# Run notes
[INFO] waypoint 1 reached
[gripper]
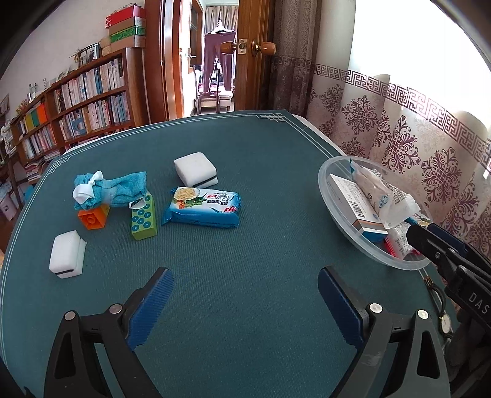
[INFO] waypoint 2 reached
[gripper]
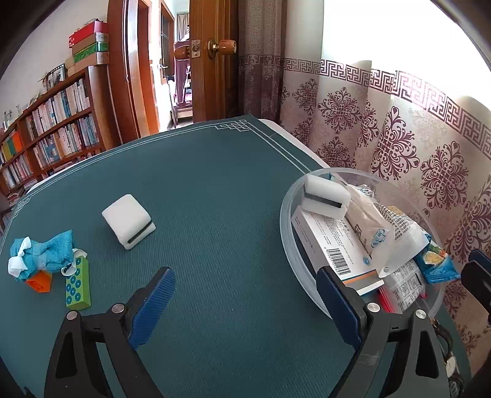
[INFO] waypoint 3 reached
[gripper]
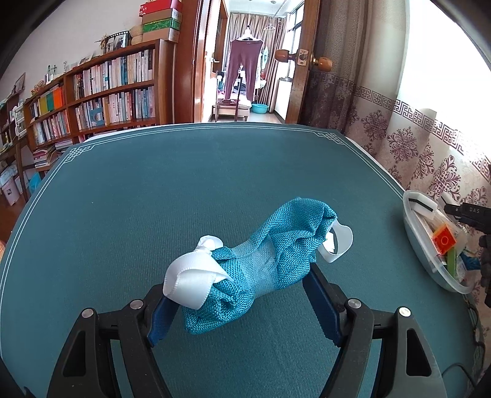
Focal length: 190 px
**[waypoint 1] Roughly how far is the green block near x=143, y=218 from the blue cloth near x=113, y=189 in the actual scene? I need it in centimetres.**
I get 5.5 cm.

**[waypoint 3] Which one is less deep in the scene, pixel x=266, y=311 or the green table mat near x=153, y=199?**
The nearer one is pixel x=266, y=311.

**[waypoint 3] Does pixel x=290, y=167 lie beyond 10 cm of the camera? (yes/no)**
Yes.

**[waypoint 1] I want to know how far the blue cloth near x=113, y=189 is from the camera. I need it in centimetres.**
It's roughly 18.9 cm from the lens.

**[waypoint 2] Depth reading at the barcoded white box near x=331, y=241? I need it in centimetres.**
Roughly 15.5 cm from the viewpoint.

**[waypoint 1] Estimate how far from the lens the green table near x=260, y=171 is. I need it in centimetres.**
29.8 cm from the camera.

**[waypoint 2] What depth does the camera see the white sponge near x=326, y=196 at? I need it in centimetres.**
It's about 16.0 cm away.

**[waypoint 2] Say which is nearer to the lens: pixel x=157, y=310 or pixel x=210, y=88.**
Going with pixel x=157, y=310.

